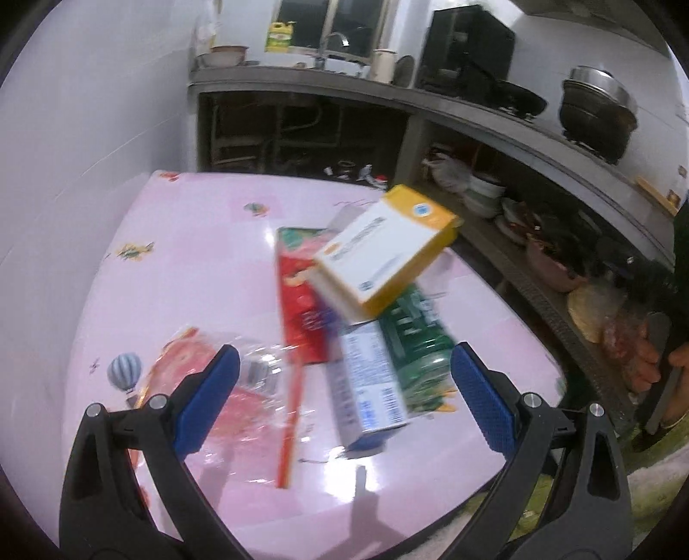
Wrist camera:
(1) Range to the green packet at [417, 344]?
Solution: 195mm.
(2) closest to cam between the red packet at [301, 301] and the blue-grey carton at [370, 379]?
Solution: The blue-grey carton.
(3) Estimate the distance from the camera to the point at [564, 261].
Solution: 579mm.
(4) camera distance: the point at [536, 351] less than the point at [500, 103]?
Solution: Yes.
(5) The point at [429, 135] nearer to the lens than the point at [454, 458]?
Solution: No.
(6) Tell me if the point at [188, 311] is farther away than the point at [185, 229].
Solution: No.
